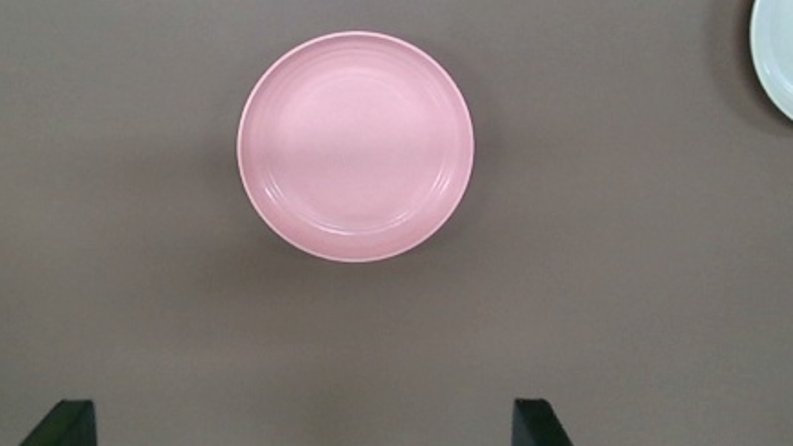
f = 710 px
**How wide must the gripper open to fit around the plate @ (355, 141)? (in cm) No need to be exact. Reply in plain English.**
Approximately 20 cm.

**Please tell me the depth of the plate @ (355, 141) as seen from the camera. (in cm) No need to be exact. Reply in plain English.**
61 cm or so.

